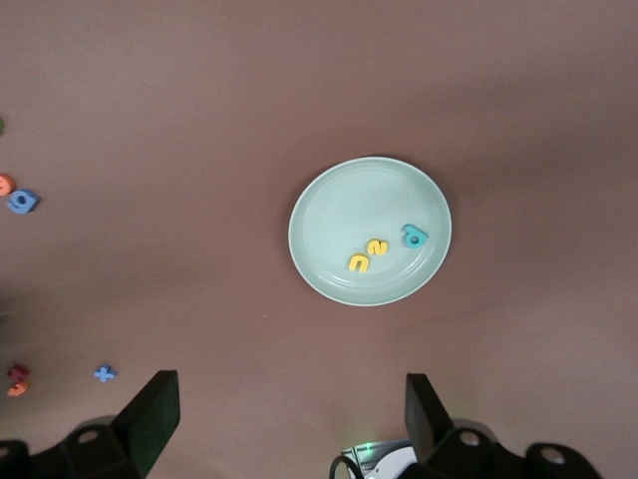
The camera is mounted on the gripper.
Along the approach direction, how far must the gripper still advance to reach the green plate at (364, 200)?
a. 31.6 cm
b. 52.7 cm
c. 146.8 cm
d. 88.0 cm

a

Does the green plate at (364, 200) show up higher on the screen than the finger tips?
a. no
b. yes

b

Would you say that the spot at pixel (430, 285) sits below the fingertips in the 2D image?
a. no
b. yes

a

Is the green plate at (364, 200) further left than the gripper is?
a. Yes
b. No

b

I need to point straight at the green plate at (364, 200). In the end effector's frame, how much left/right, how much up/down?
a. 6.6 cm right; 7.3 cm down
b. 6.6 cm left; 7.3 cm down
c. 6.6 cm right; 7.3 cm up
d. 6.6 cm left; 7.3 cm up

c

